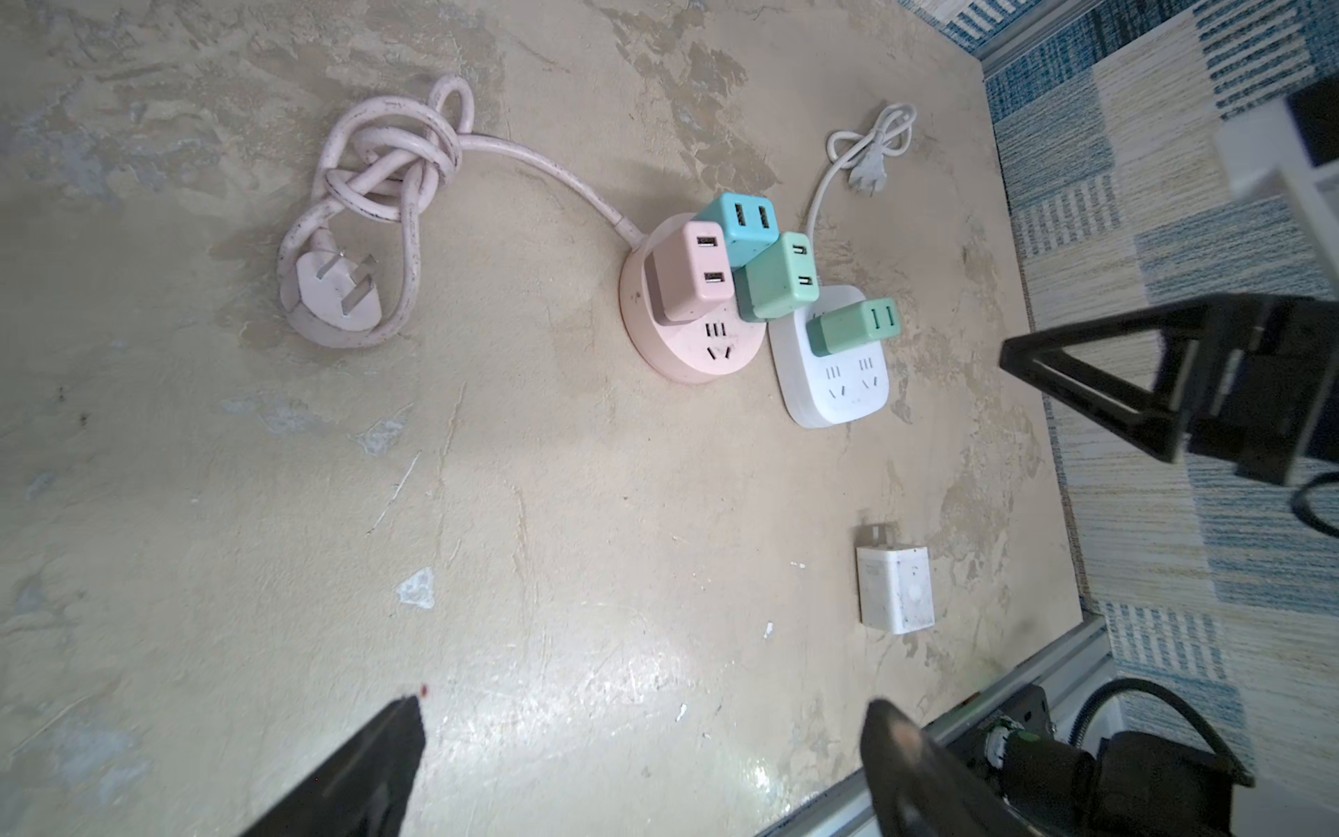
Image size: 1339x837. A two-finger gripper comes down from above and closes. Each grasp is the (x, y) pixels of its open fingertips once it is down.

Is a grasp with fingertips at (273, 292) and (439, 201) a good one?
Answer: No

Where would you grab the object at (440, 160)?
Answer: [[274, 199], [443, 271]]

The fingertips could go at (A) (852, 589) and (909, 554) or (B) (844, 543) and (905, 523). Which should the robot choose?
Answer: A

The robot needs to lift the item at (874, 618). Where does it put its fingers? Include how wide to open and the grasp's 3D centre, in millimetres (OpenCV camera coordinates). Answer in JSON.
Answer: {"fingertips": [[875, 640], [898, 539]], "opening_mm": 81, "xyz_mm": [198, 139, 380]}

